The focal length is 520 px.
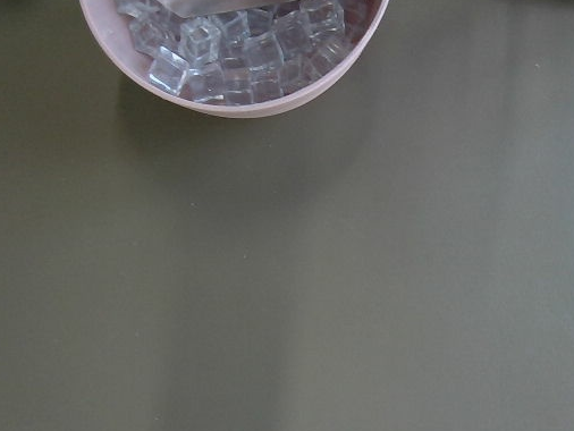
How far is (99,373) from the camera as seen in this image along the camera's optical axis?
0.398m

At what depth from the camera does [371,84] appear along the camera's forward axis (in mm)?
401

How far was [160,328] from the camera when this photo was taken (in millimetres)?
397

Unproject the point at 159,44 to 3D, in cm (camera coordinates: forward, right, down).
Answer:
(36.2, -8.5, -11.4)

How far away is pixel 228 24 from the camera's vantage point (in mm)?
368

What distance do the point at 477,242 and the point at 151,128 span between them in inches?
10.32

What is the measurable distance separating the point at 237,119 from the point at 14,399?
0.272m

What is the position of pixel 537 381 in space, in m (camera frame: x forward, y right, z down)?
(0.361, 0.179, 0.119)

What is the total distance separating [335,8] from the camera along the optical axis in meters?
0.359

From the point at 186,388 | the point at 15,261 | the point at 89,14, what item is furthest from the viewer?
the point at 15,261

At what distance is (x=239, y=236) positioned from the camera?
398 mm

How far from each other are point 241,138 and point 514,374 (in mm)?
266

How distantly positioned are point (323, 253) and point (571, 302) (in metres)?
0.182

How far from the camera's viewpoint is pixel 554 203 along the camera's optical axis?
37.5 centimetres

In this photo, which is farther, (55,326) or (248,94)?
(55,326)

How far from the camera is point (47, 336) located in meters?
0.406

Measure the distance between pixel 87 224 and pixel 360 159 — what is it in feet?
0.704

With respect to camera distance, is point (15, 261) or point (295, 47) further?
point (15, 261)

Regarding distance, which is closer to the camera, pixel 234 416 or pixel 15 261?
pixel 234 416

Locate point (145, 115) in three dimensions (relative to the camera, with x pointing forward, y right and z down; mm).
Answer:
(419, -109, -78)

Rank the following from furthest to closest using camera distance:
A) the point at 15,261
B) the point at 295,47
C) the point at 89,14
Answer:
the point at 15,261, the point at 295,47, the point at 89,14

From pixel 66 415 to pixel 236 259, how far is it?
173 mm

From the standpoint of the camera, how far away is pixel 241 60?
0.368 m
